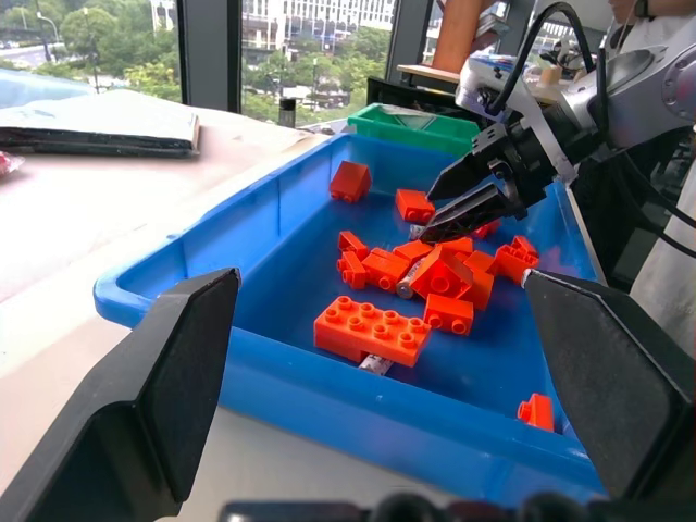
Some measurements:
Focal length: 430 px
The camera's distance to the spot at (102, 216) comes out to 36.6 centimetres.
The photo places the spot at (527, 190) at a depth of 31.1 centimetres.
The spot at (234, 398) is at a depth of 20.4 centimetres.
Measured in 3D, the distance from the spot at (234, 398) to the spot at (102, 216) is 24.8 centimetres.
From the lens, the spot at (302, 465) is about 19.1 centimetres away.
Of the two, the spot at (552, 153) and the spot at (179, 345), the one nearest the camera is the spot at (179, 345).
